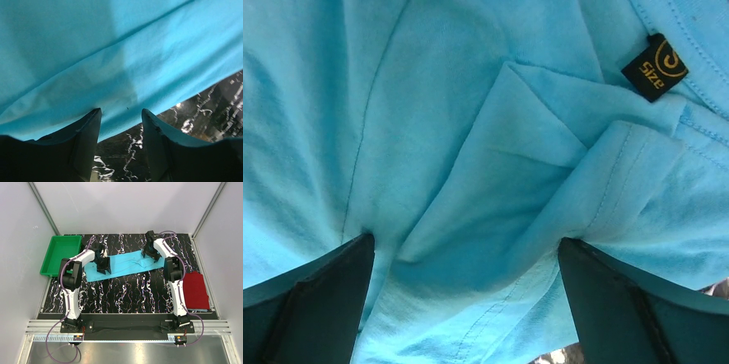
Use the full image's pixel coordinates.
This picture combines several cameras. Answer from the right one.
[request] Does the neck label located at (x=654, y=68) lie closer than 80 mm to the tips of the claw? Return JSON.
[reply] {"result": false}
